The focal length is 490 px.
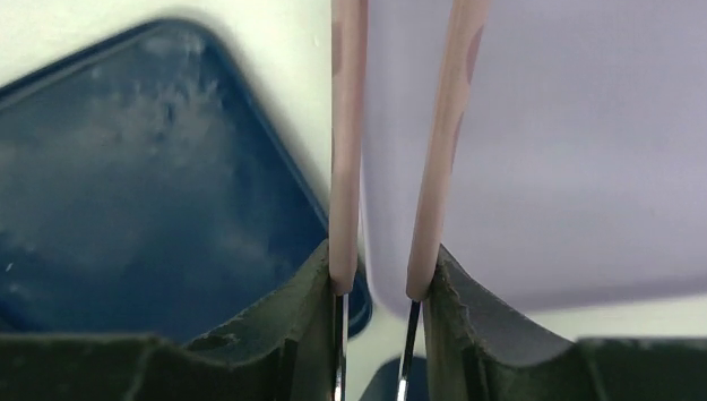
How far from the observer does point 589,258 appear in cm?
26.2

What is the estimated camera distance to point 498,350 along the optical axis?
67 millimetres

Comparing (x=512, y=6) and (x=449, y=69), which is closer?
(x=449, y=69)

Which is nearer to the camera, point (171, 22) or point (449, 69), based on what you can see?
point (449, 69)

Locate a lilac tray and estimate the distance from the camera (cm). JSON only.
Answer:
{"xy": [611, 146], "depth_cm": 22.9}

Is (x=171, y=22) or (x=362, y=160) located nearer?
(x=171, y=22)

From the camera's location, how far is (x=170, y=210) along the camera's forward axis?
23.8 cm

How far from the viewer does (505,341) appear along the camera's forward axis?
0.238 feet

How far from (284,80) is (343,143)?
0.397 ft

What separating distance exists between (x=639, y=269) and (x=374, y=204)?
0.519 feet

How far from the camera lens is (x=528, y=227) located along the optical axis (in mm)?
250

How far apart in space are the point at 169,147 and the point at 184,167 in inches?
0.43

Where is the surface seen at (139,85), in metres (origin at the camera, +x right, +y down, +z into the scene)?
(-0.089, -0.048, 0.209)

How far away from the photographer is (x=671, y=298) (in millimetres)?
280

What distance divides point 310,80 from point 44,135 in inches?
4.61

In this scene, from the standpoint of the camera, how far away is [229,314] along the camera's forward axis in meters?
0.271

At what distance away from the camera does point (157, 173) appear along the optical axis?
0.229 meters

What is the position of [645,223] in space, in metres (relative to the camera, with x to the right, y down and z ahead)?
(0.157, 0.012, 0.251)
